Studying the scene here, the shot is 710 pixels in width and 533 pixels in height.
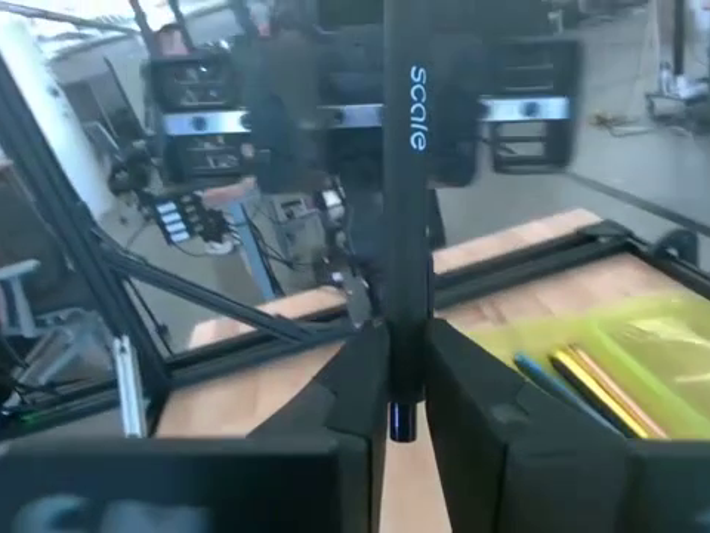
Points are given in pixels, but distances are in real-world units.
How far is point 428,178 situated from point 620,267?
0.690 meters

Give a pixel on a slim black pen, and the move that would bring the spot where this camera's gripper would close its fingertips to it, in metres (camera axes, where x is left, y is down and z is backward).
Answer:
(401, 194), offset (0.002, -0.033, 0.007)

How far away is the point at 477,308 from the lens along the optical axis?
69.3 centimetres

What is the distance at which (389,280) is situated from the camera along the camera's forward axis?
0.340ft

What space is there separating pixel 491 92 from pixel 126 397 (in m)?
0.617

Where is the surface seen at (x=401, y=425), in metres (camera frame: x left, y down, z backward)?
(-0.010, 0.035, -0.106)

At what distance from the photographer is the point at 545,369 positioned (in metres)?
0.543

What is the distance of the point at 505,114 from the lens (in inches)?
7.97

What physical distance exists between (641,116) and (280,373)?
14.616 ft

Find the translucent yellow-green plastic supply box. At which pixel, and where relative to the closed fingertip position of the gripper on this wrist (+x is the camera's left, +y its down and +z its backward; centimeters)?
[660, 363], offset (-31.1, 8.5, -39.3)

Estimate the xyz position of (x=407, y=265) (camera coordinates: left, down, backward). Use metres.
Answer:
(-0.011, 0.000, -0.102)

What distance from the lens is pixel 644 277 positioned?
0.649 meters

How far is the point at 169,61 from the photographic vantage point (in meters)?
0.199

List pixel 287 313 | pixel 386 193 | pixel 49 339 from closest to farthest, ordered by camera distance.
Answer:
pixel 386 193, pixel 287 313, pixel 49 339

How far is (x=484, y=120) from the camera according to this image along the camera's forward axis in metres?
0.202

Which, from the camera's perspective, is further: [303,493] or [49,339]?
[49,339]

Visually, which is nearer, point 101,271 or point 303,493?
point 303,493

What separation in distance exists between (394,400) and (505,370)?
0.111ft

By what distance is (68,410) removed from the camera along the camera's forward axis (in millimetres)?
706
